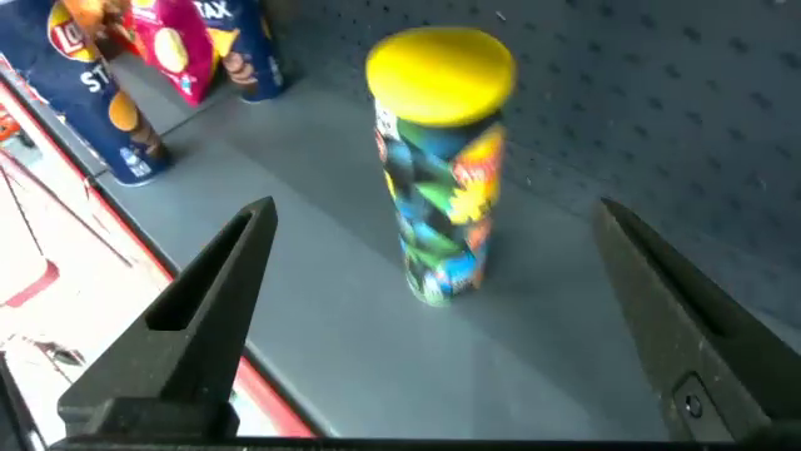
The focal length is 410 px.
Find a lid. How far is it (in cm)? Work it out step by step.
Location: (441, 68)
Edge pixels: (367, 77), (513, 77)
Apparent span = 513 - 367 = 146 px
Actual span ≈ 6.7 cm
Depth = focal length · actual span / apparent span = 410 · 6.7 / 146 = 18.8 cm
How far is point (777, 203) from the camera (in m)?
0.27
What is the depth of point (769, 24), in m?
0.22
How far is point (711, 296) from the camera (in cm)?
8.4
